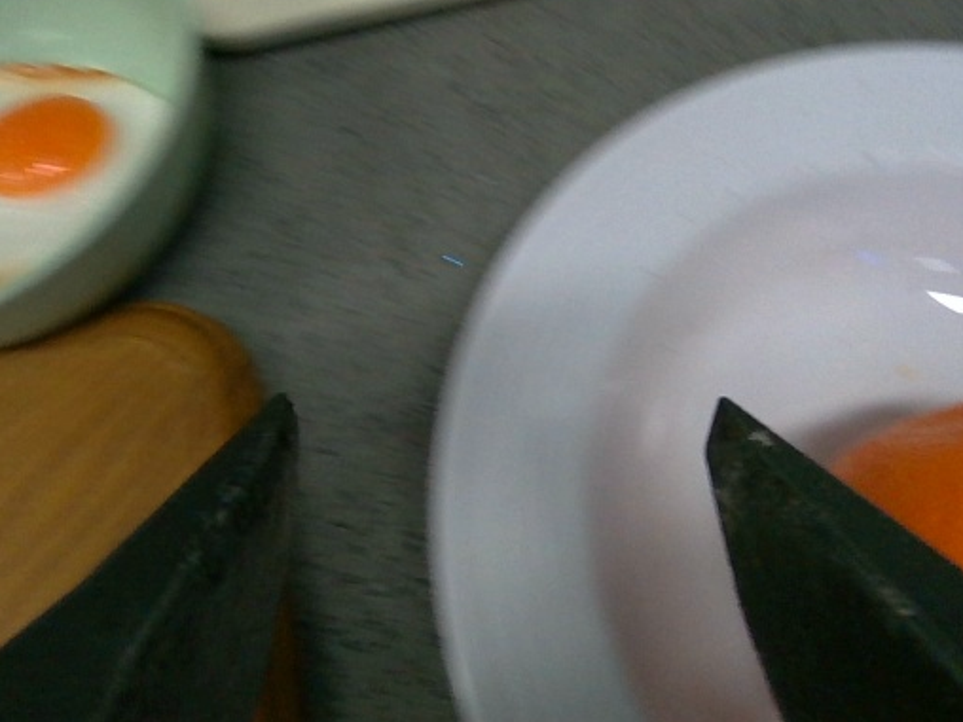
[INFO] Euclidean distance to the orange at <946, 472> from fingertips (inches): 3
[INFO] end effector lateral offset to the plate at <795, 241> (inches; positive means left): -3
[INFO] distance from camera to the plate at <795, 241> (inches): 7
